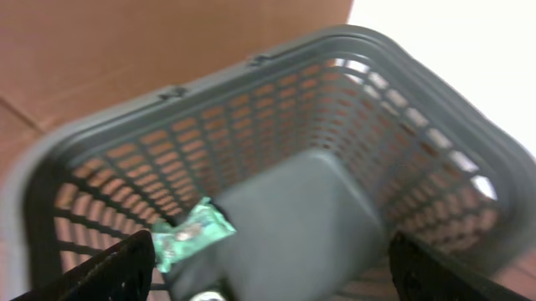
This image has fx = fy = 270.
### From the camera, how far is the grey basket located at (339, 151)?
About 50.2 cm

### how much further forward from the jaw tips to the green packet located at (205, 228)
About 25.9 cm

### What lateral correction lines the TCP up with the grey basket located at (339, 151)?
Right 12.8 cm

### The green packet located at (205, 228): left or right of the hand?
Left

